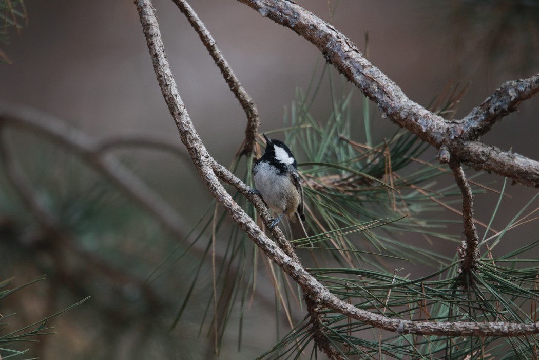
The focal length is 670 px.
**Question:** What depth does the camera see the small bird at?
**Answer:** 61.2 centimetres

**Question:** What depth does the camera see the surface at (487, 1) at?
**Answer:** 61.2 centimetres

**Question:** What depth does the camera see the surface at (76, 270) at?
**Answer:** 74.1 centimetres

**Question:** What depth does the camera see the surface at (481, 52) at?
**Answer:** 64.0 centimetres

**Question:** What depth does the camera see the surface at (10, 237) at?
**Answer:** 72.1 centimetres

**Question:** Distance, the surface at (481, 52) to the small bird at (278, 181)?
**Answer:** 23.3 centimetres

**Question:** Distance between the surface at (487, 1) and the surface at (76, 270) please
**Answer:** 50.9 centimetres

